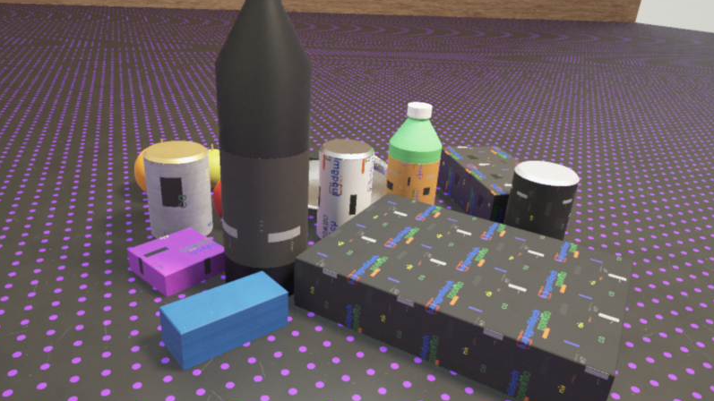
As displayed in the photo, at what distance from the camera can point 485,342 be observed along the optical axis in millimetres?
426

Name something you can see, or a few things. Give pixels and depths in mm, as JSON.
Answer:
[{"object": "bottle", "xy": [414, 157], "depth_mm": 649}, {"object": "block", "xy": [223, 319], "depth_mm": 440}, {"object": "can", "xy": [343, 183], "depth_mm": 604}]

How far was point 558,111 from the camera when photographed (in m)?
1.404

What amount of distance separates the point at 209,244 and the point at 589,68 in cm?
203.7

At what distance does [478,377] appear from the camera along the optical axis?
0.440 meters

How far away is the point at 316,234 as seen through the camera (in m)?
0.669

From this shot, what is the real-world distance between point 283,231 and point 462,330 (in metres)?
0.192

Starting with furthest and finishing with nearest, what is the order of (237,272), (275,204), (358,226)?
(358,226) > (237,272) > (275,204)

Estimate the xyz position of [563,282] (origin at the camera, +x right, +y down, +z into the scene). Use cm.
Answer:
(19.7, 7.8, 49.4)

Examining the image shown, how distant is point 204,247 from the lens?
22.41 inches

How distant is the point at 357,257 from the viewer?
511 millimetres

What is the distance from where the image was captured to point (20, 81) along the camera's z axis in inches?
52.28

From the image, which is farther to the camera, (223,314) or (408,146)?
(408,146)

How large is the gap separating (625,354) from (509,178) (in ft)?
0.989

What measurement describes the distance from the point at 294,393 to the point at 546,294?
242mm

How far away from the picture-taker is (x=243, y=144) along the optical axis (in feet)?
1.518

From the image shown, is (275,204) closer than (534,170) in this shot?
Yes

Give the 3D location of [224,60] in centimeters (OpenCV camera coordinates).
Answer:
(-11.5, -12.1, 44.6)
